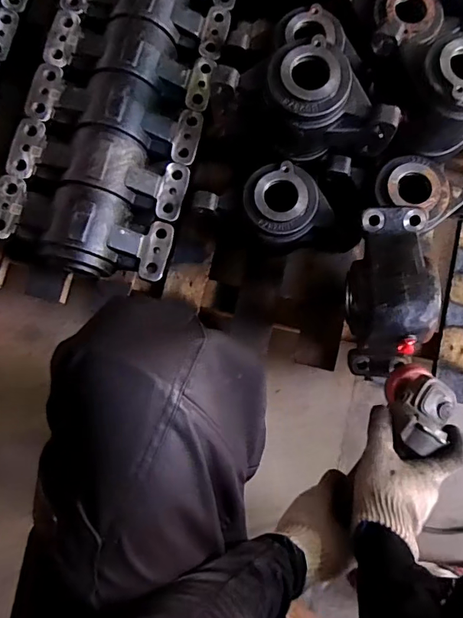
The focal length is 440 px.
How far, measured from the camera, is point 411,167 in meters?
0.589

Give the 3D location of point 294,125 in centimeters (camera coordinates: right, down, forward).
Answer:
(7.7, -22.5, 54.2)

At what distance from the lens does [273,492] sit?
0.725m

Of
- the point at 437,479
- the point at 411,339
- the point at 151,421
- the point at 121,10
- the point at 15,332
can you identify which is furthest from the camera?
the point at 15,332

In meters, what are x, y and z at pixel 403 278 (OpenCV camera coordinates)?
(0.204, -0.036, 0.526)

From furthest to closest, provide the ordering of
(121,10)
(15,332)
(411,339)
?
(15,332), (121,10), (411,339)

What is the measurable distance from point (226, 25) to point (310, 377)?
557 millimetres

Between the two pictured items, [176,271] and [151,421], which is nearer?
[151,421]

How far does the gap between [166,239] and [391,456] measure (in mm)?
397

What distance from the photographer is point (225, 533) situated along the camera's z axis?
40.1cm

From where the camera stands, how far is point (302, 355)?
66.2 cm

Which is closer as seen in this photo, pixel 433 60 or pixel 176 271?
pixel 433 60

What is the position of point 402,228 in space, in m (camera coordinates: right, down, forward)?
(0.217, -0.102, 0.562)

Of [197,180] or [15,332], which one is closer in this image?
[197,180]

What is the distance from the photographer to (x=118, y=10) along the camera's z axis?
62.5 cm

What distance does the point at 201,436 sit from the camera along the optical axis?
0.298 meters

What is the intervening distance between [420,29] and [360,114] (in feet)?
0.714

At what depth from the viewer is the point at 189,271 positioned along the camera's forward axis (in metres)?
0.673

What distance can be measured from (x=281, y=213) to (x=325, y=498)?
14.12 inches

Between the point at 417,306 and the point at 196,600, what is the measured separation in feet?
1.251

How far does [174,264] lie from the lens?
677 mm

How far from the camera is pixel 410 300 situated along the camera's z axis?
1.715ft

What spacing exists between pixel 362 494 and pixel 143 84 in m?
0.587
